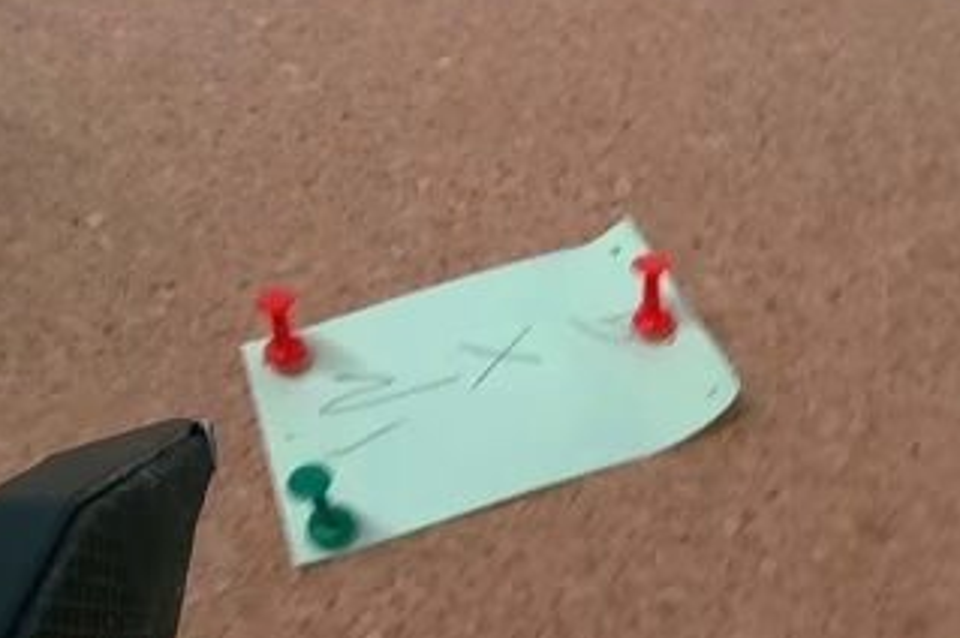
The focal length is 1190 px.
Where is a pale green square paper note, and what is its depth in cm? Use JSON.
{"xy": [489, 383], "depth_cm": 20.3}
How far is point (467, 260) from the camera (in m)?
0.226
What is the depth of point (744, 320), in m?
0.210
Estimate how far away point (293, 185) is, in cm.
24.7
